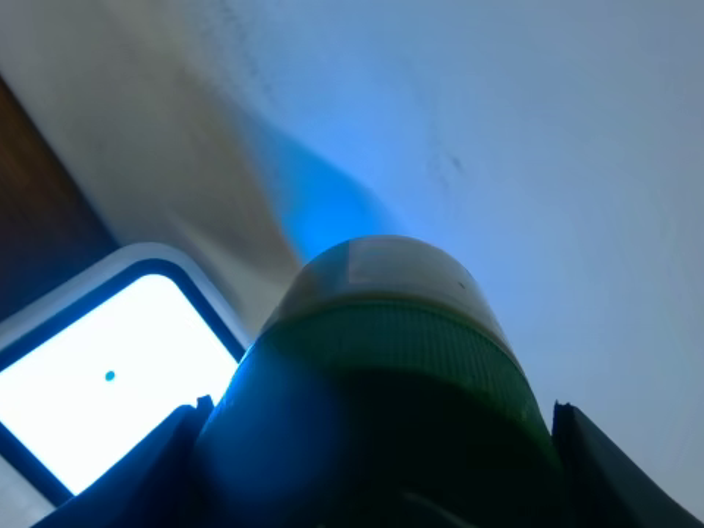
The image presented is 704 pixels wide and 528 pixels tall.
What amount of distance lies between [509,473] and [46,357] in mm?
168

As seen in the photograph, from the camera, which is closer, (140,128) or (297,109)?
(297,109)

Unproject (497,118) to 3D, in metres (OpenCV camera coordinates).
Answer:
(0.051, -0.051, 0.165)

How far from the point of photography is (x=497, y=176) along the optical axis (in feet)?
0.569

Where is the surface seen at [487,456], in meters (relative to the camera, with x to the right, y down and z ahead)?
(0.019, 0.028, 0.067)

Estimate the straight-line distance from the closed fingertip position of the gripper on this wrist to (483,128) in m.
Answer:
0.119

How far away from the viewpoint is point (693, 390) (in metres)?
0.175

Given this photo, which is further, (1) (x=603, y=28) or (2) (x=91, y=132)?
(2) (x=91, y=132)

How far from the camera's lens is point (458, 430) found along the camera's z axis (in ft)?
0.218

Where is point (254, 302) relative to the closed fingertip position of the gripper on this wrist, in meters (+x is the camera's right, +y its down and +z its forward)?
(-0.055, -0.014, 0.162)

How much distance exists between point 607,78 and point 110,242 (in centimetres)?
26.3

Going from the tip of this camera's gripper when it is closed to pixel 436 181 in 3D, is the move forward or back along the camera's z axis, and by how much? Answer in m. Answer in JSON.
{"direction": "forward", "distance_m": 0.090}

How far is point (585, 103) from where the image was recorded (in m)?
0.151

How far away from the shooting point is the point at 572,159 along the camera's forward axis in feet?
0.524

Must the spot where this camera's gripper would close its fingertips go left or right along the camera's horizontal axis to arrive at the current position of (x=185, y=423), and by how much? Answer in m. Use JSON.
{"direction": "left", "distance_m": 0.033}

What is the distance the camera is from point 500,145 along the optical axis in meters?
0.168

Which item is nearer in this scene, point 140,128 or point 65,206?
point 140,128

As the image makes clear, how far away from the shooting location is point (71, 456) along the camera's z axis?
0.561 ft

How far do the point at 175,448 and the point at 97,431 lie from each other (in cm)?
12.3

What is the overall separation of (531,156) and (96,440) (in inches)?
7.40

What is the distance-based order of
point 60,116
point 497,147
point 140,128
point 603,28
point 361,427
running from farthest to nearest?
point 60,116 → point 140,128 → point 497,147 → point 603,28 → point 361,427

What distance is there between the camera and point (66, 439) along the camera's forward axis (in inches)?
6.75

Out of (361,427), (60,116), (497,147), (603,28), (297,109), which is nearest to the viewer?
(361,427)

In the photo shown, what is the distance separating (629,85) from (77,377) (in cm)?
21.3

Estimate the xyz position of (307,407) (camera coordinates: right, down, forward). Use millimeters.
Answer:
(-6, 20, 68)

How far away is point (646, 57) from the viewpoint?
0.454ft
